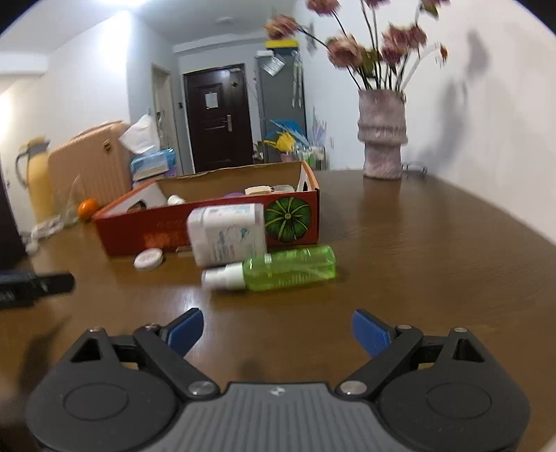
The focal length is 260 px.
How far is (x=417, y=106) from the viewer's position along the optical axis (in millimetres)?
659

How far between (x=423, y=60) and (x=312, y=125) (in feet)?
6.67

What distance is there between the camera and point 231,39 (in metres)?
3.31

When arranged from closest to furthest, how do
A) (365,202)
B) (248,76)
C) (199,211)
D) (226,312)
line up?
(226,312) < (199,211) < (365,202) < (248,76)

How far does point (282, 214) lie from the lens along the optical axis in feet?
1.01

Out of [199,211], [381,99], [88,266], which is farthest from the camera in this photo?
[381,99]

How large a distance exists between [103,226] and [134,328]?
192 millimetres

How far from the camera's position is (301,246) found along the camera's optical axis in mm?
326

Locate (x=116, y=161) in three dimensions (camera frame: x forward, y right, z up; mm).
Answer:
(556, -430, 236)

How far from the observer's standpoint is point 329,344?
0.18 metres

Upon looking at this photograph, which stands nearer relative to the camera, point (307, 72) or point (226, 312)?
point (226, 312)

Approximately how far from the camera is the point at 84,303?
0.24m

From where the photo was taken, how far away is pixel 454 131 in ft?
1.70

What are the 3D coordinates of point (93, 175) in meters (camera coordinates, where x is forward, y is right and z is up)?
(0.559, -0.514, 0.209)

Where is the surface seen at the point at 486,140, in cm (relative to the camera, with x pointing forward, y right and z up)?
(41.0, 47.5, 25.2)

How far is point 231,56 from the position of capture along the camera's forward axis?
362.8cm

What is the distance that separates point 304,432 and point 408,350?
1.86 inches

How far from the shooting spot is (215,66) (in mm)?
3703

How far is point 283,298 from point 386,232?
193mm

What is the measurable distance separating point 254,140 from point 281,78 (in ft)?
6.42

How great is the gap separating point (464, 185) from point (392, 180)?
0.20 m

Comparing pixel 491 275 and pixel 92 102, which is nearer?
pixel 491 275
